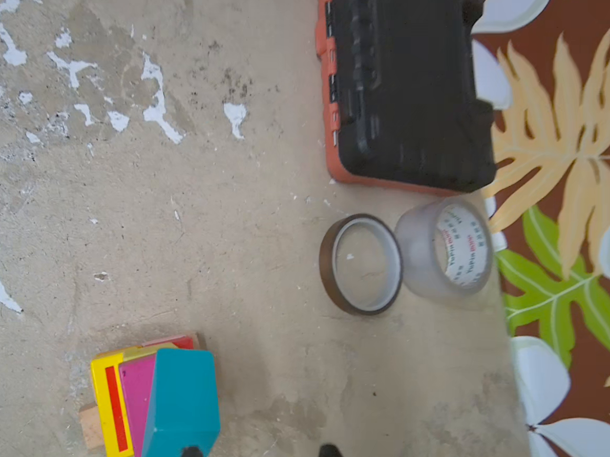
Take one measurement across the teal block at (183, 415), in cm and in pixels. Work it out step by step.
True size ≈ 3.3 cm
Edge pixels: (148, 410), (219, 421)
Size in pixels = √((219 − 148)² + (421 − 410)²) = 72 px
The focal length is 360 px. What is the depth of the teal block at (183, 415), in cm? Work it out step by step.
Depth = focal length × true size ÷ size in pixels = 360 × 3.3 ÷ 72 = 16.5 cm
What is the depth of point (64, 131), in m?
0.253
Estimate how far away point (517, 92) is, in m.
0.435
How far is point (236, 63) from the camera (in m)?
0.317
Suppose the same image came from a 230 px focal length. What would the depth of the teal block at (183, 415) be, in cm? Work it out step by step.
Depth = focal length × true size ÷ size in pixels = 230 × 3.3 ÷ 72 = 10.5 cm
